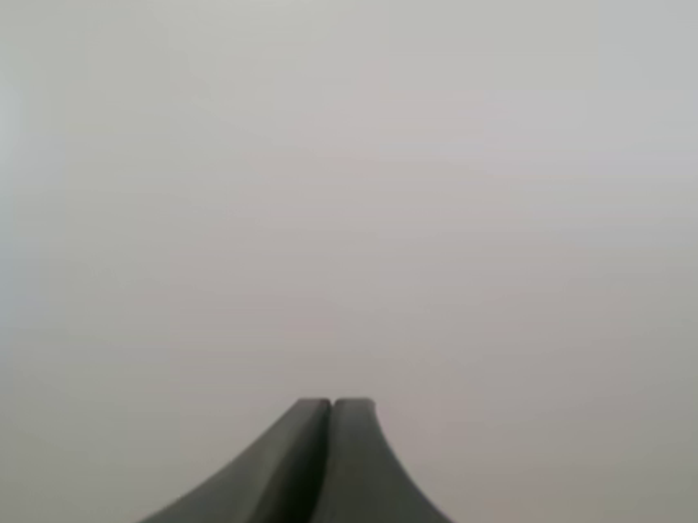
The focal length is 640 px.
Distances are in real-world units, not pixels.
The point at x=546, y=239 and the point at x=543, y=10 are 198 millimetres apart.
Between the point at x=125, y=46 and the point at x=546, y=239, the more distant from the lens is the point at x=125, y=46.
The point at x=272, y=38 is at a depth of 585 millimetres.
